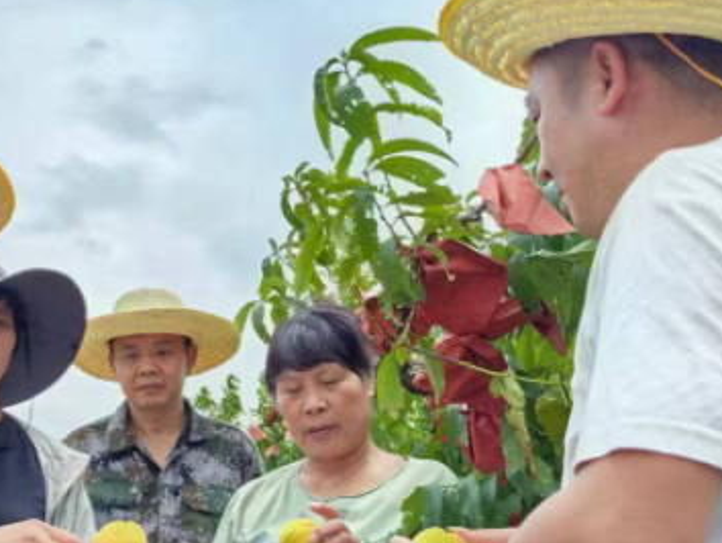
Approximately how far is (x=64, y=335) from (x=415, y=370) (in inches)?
37.7

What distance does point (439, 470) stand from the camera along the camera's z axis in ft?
8.06

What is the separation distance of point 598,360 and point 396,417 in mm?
1248

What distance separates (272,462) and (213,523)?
8.45 ft

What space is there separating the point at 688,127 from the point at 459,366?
813 mm

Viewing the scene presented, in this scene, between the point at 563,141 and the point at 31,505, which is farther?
the point at 31,505

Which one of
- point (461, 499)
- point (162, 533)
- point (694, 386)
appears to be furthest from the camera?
point (162, 533)

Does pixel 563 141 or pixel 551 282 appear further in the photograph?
pixel 551 282

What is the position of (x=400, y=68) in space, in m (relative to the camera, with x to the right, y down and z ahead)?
(0.06, -0.32, 2.11)

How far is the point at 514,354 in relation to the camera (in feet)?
6.98

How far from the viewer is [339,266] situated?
6.96 ft

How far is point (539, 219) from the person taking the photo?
1.82 meters

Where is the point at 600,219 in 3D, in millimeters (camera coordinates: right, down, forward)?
(260, -56, 1465)

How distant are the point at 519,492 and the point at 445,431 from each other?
192mm

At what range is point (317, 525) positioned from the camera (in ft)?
7.09

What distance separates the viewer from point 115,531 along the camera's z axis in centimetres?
230

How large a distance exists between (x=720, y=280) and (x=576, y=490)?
0.74ft

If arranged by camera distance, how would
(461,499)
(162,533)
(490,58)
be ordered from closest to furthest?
(490,58) < (461,499) < (162,533)

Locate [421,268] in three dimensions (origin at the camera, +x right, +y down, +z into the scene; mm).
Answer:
(92, -4, 2054)

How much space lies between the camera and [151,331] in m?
3.71

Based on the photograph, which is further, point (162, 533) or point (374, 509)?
point (162, 533)

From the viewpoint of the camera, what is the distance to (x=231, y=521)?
2.60 meters

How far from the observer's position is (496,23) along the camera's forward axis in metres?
1.64
